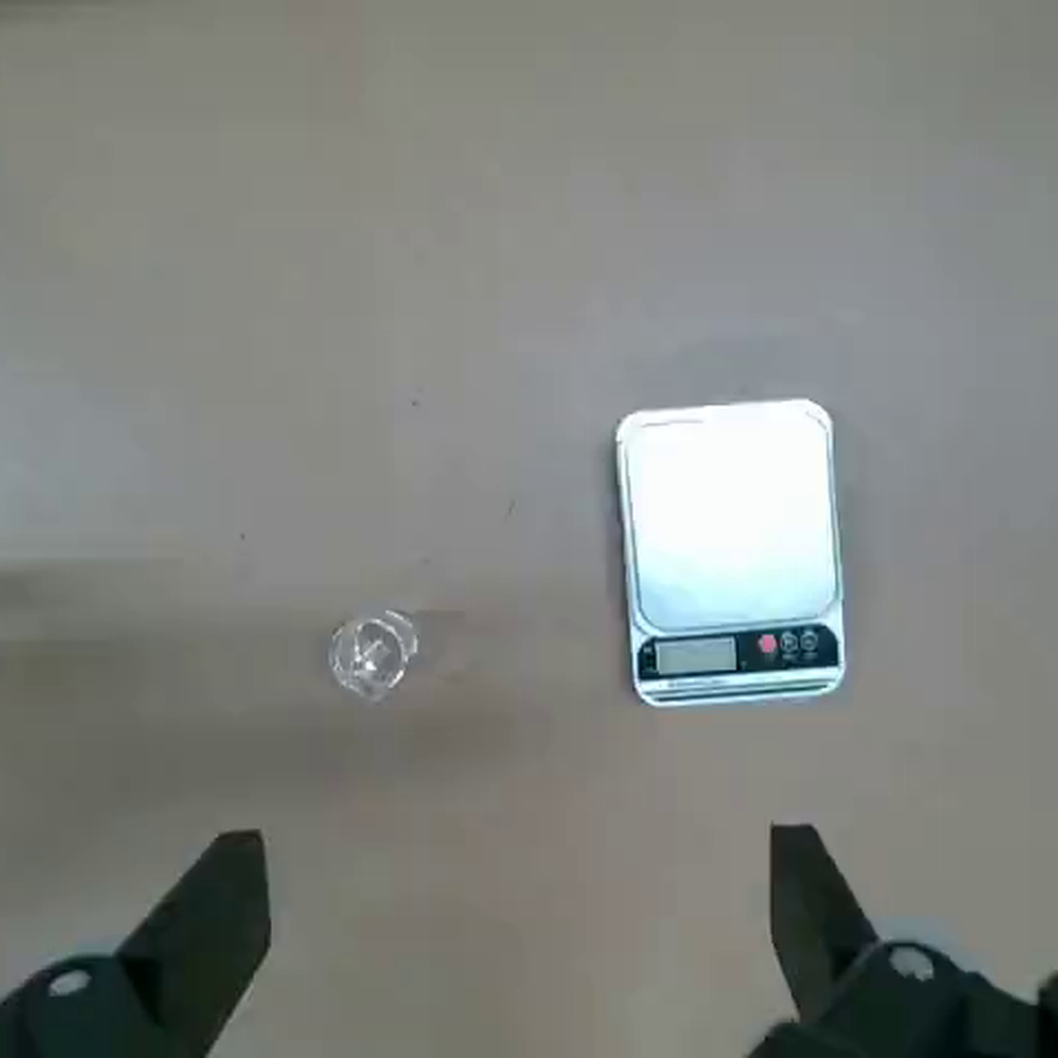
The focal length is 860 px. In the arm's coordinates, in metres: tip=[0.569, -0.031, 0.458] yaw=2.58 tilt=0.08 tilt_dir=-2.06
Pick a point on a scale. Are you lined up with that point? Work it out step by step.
Scale: pixel (735, 594)
Spot straight below the gripper: (567, 585)
Offset right in the image ≈ 0.112 m
Offset up in the image ≈ -0.004 m
Image right, in the arm's axes = (cos(yaw), sin(yaw)) = (cos(2.58), sin(2.58)) = (-0.846, 0.533)
Image up, in the arm's axes = (-sin(yaw), cos(yaw)) = (-0.533, -0.846)
Move = offset right × image right + offset up × image up = 0.112 × (-0.846, 0.533) + (-0.004) × (-0.533, -0.846) = (-0.093, 0.063) m
Target = tip + move = (0.569, -0.031) + (-0.093, 0.063) = (0.476, 0.032) m
Length of the move = √((-0.093)² + 0.063²) = 0.112 m
Lined up (within 0.02 m)? 0.112 ≥ 0.02, so no
